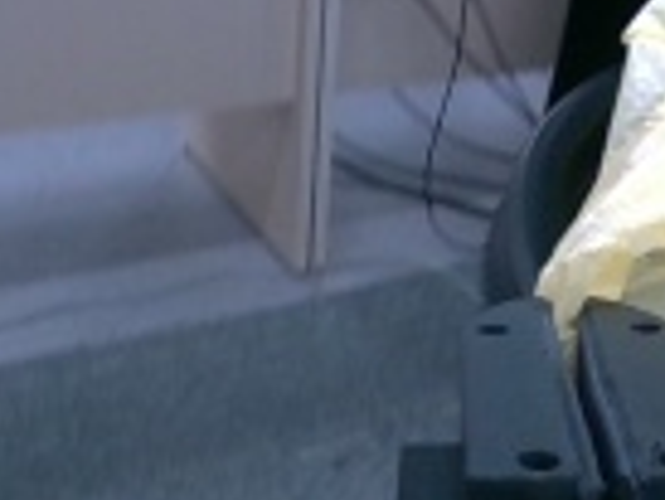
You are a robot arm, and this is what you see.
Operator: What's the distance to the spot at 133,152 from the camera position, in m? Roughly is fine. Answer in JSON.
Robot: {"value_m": 2.2}
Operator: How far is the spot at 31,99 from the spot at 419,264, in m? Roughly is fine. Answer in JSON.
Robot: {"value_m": 0.7}
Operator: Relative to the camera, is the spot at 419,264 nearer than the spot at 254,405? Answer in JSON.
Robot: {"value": false}
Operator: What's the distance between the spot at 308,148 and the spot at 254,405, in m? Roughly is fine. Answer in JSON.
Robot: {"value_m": 0.4}
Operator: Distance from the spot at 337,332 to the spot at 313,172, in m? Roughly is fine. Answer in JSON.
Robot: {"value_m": 0.3}
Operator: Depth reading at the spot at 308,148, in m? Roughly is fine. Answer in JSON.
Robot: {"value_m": 1.8}
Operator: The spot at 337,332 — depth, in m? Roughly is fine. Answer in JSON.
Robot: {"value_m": 1.7}
